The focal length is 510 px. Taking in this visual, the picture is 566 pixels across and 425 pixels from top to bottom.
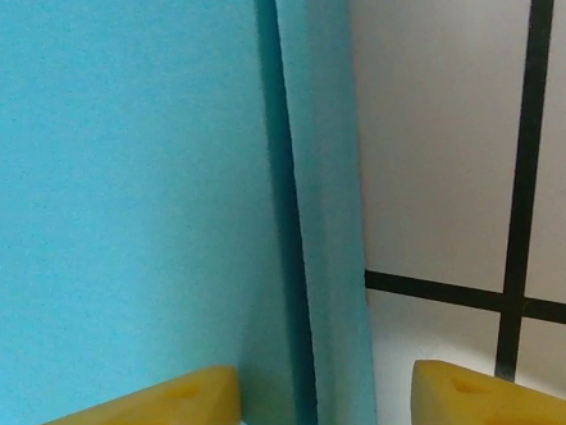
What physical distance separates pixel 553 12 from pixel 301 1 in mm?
45

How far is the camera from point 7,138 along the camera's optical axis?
13.9 cm

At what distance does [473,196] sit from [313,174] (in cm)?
3.3

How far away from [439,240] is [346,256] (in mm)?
20

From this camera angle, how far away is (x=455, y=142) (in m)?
0.10

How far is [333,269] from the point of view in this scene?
0.311 ft

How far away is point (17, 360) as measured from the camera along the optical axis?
0.16m

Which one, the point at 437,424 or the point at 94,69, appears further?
the point at 94,69

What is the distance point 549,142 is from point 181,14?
7.4 centimetres

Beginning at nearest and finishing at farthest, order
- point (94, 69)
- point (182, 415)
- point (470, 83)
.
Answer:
point (182, 415) < point (470, 83) < point (94, 69)

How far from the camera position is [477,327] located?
10.1 cm

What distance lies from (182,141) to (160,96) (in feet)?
0.04

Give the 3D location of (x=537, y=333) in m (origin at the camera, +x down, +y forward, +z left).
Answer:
(0.023, 0.095, -0.049)

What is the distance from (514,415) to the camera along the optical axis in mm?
68

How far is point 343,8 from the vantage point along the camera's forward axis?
0.10m

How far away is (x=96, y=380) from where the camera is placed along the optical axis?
0.14 m

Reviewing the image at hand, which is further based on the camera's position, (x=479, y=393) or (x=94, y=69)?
(x=94, y=69)

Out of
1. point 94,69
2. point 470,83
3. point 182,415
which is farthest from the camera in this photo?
point 94,69

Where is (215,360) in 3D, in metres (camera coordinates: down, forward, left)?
(0.032, 0.110, 0.014)

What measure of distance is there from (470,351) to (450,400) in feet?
0.11

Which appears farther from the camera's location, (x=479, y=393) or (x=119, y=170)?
(x=119, y=170)

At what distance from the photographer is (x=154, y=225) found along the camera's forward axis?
114 mm

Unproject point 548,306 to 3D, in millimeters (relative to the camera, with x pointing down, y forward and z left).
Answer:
(18, 93, -51)
